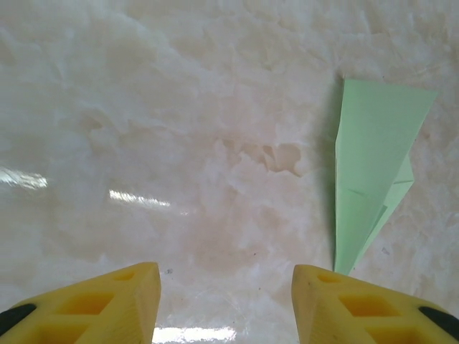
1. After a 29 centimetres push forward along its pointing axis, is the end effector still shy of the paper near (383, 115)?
nope
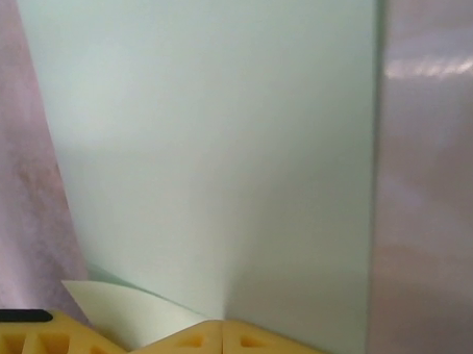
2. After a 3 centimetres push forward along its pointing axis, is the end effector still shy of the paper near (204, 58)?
nope
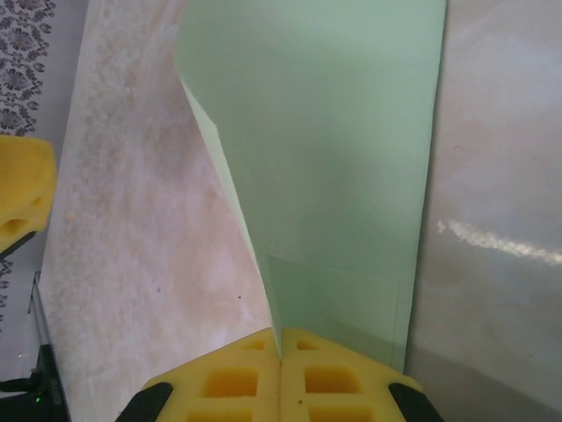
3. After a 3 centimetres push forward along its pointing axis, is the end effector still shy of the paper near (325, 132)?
yep
